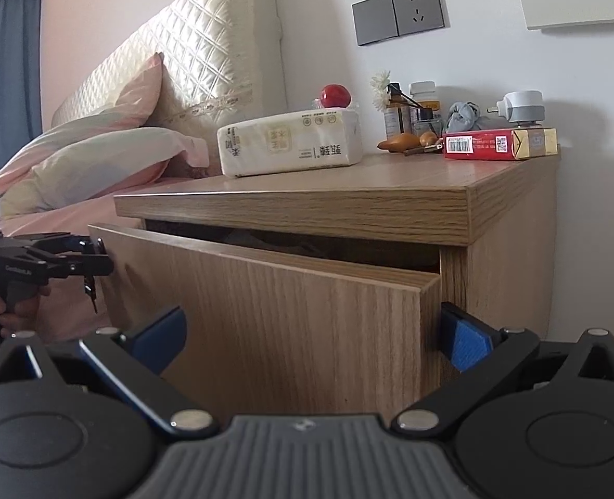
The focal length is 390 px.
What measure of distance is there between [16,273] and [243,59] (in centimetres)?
60.0

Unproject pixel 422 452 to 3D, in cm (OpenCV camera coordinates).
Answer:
(1.7, 3.1, 5.1)

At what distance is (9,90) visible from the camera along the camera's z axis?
2217 millimetres

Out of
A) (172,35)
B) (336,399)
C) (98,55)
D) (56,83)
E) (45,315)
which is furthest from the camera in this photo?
(56,83)

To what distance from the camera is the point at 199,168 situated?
681 mm

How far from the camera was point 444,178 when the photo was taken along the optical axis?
176 mm

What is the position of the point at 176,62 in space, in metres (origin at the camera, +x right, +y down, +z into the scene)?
(-0.313, -0.437, 0.804)

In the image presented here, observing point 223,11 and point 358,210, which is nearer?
point 358,210

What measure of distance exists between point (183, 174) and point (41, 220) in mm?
315

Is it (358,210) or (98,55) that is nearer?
(358,210)

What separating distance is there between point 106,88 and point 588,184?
4.504 ft

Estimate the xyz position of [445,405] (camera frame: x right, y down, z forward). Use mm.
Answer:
(25, 29, 63)

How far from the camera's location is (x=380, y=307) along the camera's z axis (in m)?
0.125

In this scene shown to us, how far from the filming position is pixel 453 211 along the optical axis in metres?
0.153

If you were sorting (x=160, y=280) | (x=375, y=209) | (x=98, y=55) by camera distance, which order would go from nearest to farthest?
(x=375, y=209)
(x=160, y=280)
(x=98, y=55)

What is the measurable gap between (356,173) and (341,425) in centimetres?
22.5

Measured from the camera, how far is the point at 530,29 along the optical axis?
0.436m

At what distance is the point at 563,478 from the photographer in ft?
0.127

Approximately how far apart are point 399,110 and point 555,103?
0.833 feet

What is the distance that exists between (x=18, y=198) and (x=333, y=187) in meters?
0.607

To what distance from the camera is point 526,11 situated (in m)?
0.419

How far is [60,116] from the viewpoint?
1.600 metres

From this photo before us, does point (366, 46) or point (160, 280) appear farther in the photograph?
point (366, 46)
